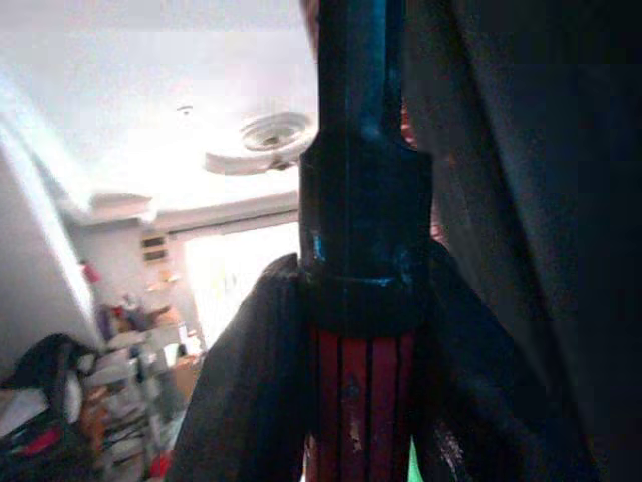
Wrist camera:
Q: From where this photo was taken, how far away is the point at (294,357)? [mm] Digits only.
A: 62
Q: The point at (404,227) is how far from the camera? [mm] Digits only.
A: 64
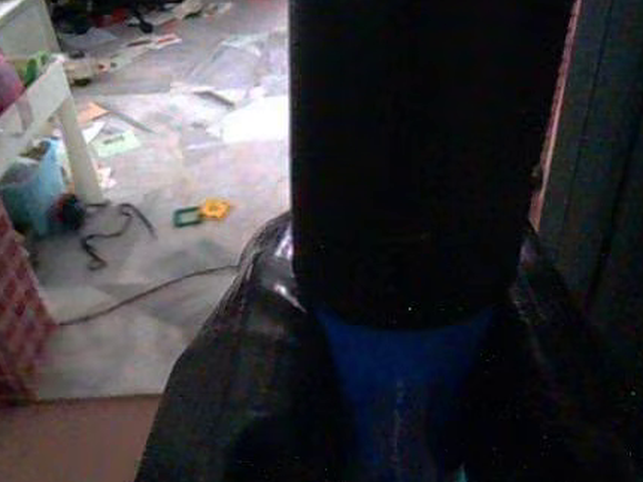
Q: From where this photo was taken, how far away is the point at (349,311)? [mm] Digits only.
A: 65
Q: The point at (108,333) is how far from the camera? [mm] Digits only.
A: 1189
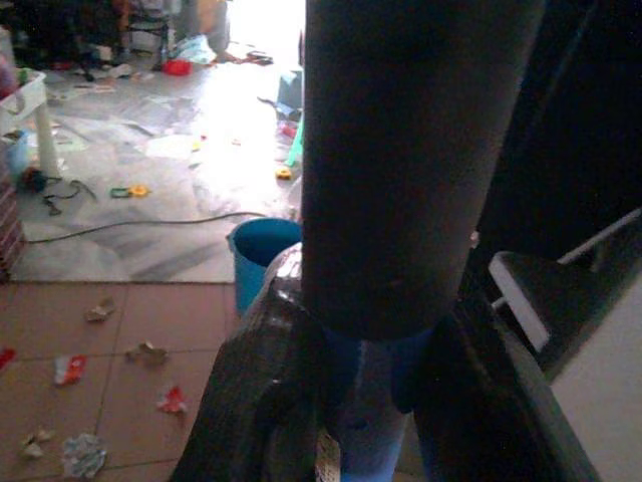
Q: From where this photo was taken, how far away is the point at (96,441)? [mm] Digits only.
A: 830
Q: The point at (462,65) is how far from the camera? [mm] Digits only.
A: 66
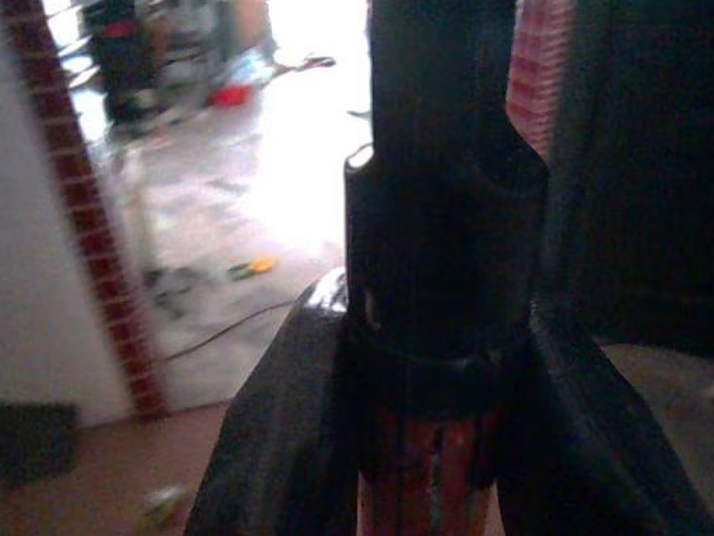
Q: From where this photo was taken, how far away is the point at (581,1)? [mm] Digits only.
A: 980
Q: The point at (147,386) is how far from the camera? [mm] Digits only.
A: 1142
